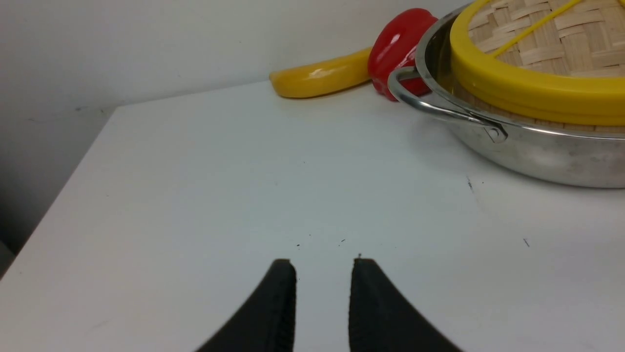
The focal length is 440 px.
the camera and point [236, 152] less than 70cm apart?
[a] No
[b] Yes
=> [b]
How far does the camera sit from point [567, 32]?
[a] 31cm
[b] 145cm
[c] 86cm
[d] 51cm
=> [a]
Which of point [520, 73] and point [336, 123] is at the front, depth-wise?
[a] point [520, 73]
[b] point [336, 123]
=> [a]
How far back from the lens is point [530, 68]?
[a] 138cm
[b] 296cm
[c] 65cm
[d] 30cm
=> [d]
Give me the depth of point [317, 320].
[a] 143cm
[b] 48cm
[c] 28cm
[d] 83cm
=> [c]
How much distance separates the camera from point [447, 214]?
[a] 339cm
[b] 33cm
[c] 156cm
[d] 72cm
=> [b]
